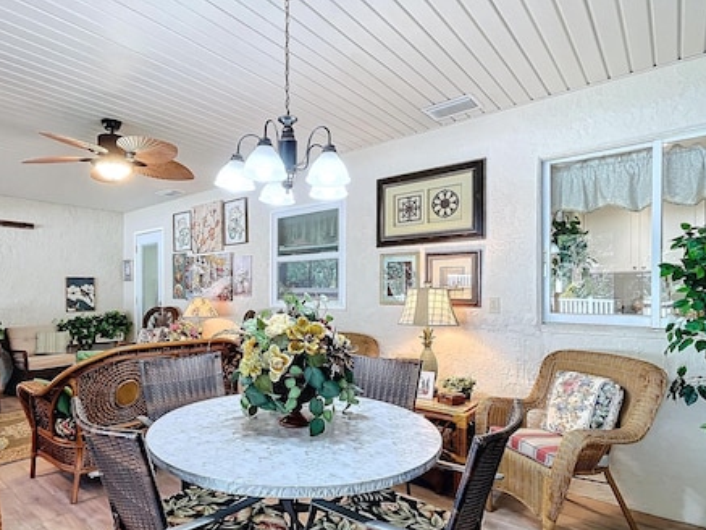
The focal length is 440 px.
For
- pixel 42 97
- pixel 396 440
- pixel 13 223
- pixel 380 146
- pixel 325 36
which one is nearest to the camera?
pixel 396 440

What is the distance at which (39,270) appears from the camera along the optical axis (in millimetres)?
5708

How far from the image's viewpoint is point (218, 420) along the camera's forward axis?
1729mm

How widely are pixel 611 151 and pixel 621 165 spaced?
0.37 ft

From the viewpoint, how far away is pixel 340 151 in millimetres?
4080

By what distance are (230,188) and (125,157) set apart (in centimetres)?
150

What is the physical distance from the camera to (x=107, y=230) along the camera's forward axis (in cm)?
644

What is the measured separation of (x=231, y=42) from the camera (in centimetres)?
228

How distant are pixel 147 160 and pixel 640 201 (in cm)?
314

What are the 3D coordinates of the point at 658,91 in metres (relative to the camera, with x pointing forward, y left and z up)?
(2.83, -1.75, 0.99)

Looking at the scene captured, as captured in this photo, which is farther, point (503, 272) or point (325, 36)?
point (503, 272)

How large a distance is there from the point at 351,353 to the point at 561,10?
1.82 meters

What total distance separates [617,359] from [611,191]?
107cm

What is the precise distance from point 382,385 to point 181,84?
2161 mm

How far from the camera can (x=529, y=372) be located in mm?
3105

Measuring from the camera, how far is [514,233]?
323cm

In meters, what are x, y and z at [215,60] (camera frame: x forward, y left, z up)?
(2.44, 0.77, 1.12)

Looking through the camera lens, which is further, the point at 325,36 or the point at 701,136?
the point at 701,136

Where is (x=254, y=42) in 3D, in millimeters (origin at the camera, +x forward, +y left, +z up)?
(2287, 515, 1122)

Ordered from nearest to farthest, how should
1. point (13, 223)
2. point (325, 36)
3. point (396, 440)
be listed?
1. point (396, 440)
2. point (325, 36)
3. point (13, 223)

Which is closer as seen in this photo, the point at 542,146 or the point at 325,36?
the point at 325,36

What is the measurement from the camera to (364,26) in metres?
2.22

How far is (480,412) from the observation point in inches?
105
